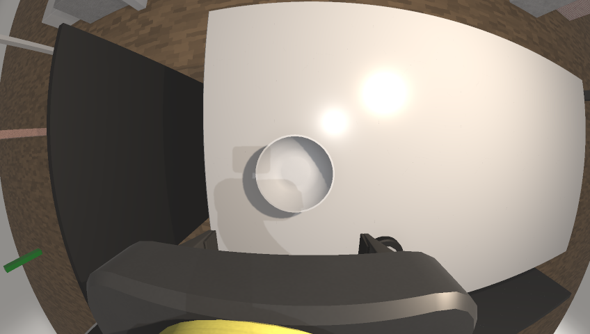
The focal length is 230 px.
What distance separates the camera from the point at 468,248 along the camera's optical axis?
1.455 ft

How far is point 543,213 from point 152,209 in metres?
1.317

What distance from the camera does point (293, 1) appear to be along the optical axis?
3.410 feet

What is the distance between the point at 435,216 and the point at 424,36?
0.389 m

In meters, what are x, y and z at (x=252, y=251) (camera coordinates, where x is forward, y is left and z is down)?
(0.464, 0.091, 0.179)

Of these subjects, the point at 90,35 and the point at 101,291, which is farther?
the point at 90,35

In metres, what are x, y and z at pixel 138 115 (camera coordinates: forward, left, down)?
(0.613, 0.502, -0.166)

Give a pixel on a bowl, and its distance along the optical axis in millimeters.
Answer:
(295, 173), 433 millimeters

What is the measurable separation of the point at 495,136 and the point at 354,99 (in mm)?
367

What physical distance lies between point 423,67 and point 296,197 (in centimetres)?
37.0

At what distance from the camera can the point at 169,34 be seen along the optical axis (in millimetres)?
1088

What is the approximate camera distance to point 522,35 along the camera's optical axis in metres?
0.948

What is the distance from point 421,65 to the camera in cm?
39.5

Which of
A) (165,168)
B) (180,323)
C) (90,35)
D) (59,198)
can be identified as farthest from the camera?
(165,168)

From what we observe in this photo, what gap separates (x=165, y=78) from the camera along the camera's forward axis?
0.748 meters

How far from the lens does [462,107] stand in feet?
1.316

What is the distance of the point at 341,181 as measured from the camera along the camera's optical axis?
0.435 meters

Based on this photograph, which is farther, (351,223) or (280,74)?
(351,223)
